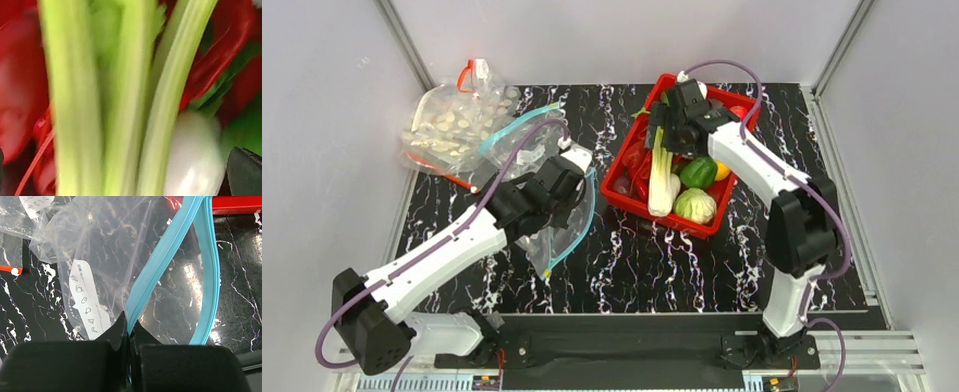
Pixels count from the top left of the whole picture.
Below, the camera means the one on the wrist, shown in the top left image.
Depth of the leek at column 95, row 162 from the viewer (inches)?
6.2 in
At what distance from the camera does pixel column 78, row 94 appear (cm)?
15.6 cm
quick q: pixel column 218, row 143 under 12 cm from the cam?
No
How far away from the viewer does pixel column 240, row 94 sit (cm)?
25.1 cm
